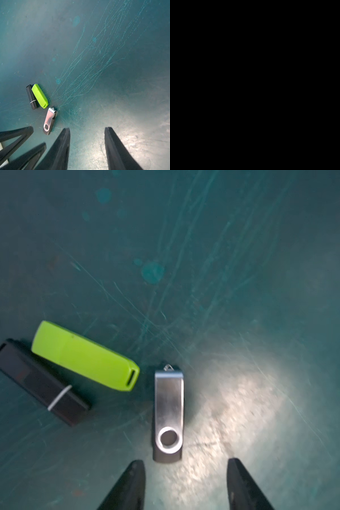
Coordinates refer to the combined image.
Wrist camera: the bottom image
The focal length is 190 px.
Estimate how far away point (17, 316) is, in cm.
10.8
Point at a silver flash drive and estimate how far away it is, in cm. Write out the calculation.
Position in the image: (169, 411)
Endpoints: (166, 463), (170, 365)
Span in the image = √((170 - 166)² + (463 - 365)²) = 98 px
Actual span ≈ 5.8 cm
Depth = focal length × actual span / span in the image = 190 × 5.8 / 98 = 11.2 cm
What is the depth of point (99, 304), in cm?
11.2
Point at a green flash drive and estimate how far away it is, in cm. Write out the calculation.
Position in the image: (85, 356)
Endpoints: (35, 334), (136, 380)
Span in the image = √((136 - 35)² + (380 - 334)²) = 111 px
Actual span ≈ 6.0 cm
Depth = focal length × actual span / span in the image = 190 × 6.0 / 111 = 10.3 cm
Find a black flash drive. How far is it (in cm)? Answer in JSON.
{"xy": [39, 381], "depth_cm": 10.6}
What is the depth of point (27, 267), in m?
0.105
